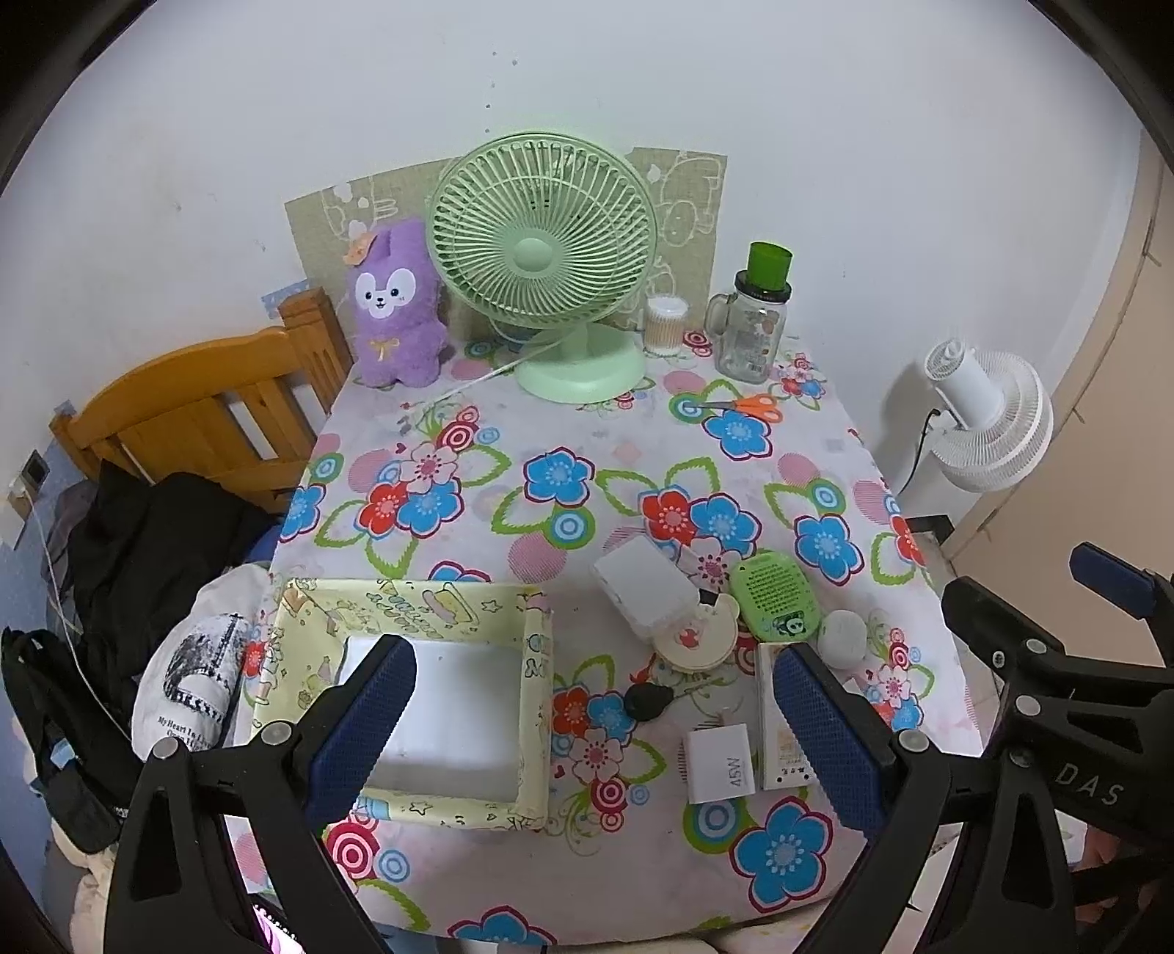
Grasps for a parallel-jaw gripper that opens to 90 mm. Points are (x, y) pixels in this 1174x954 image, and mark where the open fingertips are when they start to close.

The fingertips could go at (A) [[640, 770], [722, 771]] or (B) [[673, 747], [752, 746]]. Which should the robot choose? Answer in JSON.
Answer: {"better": "B", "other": "finger_hits_object"}

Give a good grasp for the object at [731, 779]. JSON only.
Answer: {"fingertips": [[707, 710], [710, 821]]}

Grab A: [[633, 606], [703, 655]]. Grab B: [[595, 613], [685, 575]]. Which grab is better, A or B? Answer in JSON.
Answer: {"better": "B", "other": "finger_hits_object"}

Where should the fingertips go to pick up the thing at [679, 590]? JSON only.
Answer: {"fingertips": [[589, 572], [669, 639]]}

